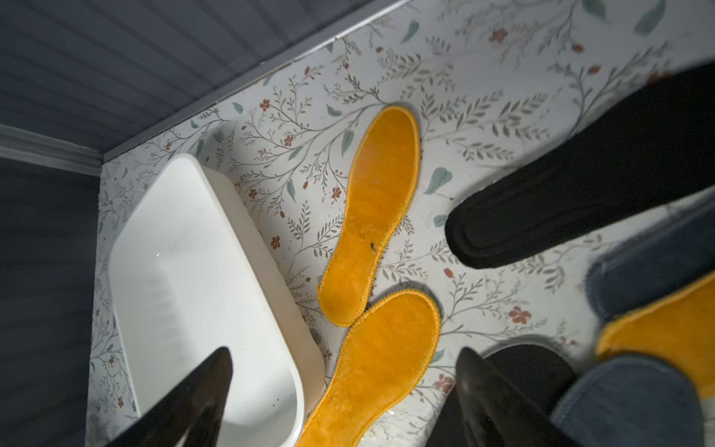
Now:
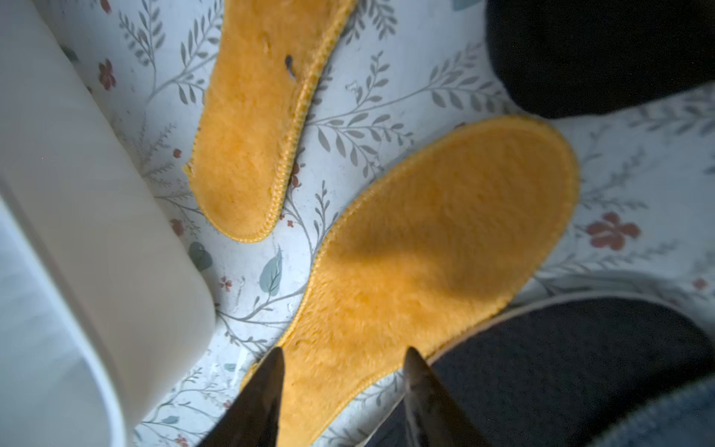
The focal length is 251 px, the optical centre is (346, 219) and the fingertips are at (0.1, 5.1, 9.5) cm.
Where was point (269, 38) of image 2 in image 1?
[363, 236]
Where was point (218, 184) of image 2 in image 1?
[333, 295]
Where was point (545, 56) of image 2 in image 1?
[470, 246]
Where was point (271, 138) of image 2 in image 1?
[363, 274]
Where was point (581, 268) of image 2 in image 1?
[513, 334]
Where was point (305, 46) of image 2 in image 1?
[379, 240]
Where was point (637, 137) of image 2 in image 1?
[515, 275]
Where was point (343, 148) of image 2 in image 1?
[395, 277]
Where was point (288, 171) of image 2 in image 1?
[369, 289]
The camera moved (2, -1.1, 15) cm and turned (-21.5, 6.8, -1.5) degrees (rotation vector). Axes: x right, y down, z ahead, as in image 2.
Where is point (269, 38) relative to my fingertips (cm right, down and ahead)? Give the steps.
Same point in image 1: (363, 236)
Lens distortion: small, but non-square pixels can throw off triangulation
Estimated depth ~ 10.9 cm
Right of the camera ~ -3.4 cm
Down from the camera ~ -7.3 cm
Offset = (right, down, depth) - fingertips = (-3.4, -7.3, 10.9) - (0.1, 5.1, 9.5) = (-3.5, -12.4, 1.4) cm
Between the fingers? no
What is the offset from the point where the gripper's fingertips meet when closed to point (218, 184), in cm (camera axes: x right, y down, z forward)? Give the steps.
Same point in image 1: (333, 295)
Lens distortion: small
With the camera's turn undone = (333, 295) rotated by (21.5, -6.8, 1.5) degrees = (303, 198)
Parallax in x = 303 - 218 = 85 px
Pixels from centre = 303 - 346 = -43 px
Depth = (focal length * move right - pixels from centre * move ahead) / parallax = (251 * 2 - (-43) * 15) / 85 = (502 - (-645)) / 85 = 1147 / 85 = 13.5 cm
Right of the camera ~ -6.9 cm
Down from the camera ~ -1.7 cm
Offset = (right, down, depth) - fingertips = (-6.9, -1.7, 13.5) - (0.1, 5.1, 9.5) = (-7.0, -6.8, 4.0) cm
Between the fingers? no
